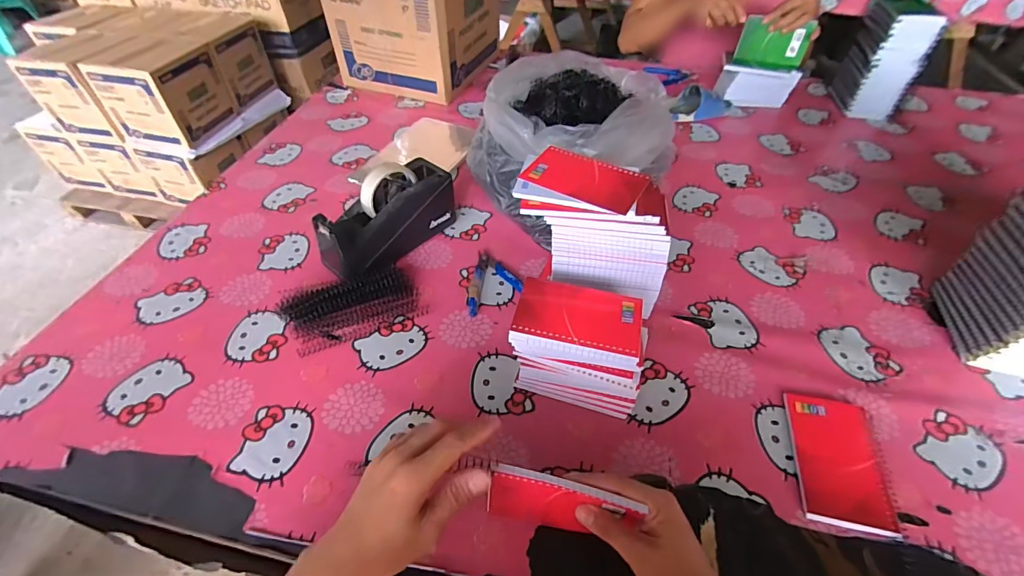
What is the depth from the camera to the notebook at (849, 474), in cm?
44.5
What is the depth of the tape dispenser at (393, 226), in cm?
63.2
